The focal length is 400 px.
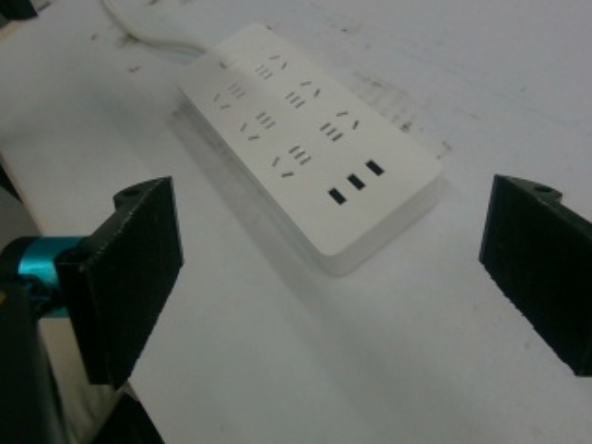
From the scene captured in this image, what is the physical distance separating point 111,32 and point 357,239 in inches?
15.47

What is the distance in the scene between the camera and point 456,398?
192mm

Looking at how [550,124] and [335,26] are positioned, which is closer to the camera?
[550,124]

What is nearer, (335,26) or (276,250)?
(276,250)

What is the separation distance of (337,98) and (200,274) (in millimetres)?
146

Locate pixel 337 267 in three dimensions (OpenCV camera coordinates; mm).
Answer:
(23, 25, 225)

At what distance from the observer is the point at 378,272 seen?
0.762 ft

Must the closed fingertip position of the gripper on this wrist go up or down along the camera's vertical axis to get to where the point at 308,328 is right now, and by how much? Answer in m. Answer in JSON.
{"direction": "down", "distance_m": 0.054}

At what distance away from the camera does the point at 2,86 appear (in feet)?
1.46

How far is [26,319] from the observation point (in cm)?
6.2

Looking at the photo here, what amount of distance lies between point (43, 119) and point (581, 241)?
44.9cm

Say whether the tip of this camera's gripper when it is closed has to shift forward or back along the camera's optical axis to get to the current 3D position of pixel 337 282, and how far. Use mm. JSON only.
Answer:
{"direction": "forward", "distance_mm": 123}

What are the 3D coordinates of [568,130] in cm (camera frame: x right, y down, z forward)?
(16.9, -5.7, 24.6)

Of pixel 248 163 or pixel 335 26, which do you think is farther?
pixel 335 26

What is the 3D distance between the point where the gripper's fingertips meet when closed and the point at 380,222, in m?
0.11

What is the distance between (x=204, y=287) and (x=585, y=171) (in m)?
0.24

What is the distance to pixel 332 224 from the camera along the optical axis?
0.22 m

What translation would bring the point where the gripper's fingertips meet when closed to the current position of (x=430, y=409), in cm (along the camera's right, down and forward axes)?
(5.5, 8.4, 8.0)

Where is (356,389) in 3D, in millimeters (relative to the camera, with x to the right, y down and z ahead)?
(31, 86, 205)

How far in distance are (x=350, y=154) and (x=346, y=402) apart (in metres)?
0.14

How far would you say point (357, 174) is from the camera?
0.765 feet

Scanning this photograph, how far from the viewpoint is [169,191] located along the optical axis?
0.11m

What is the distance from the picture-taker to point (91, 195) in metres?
0.32

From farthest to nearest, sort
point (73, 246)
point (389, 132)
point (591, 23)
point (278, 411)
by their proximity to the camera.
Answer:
1. point (591, 23)
2. point (389, 132)
3. point (278, 411)
4. point (73, 246)

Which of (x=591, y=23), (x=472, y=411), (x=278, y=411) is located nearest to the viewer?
(x=472, y=411)

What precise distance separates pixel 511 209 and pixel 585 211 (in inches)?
6.37

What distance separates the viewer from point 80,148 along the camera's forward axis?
355 millimetres
